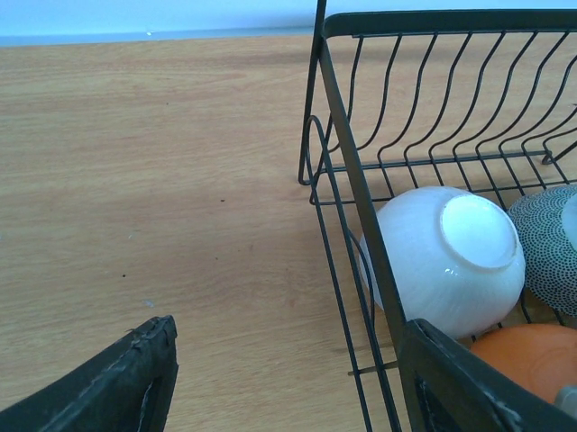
Panning which way, left or right, would bring the white bowl at <452, 243> through the centre of the view before it exits?
right
Would the orange bowl at <534, 355> sit on the right once the photo is rotated through 180 degrees?
no
